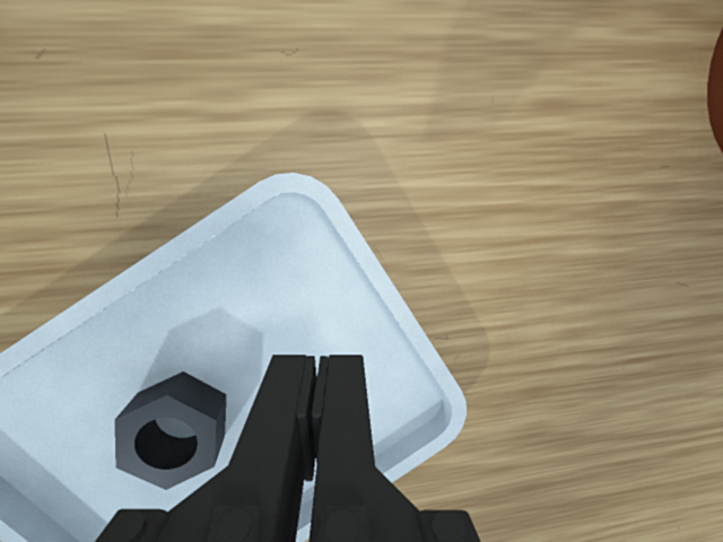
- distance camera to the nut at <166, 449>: 13.3 centimeters
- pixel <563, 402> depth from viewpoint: 16.9 centimeters
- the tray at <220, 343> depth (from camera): 13.6 centimeters
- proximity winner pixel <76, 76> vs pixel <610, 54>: pixel <76, 76>
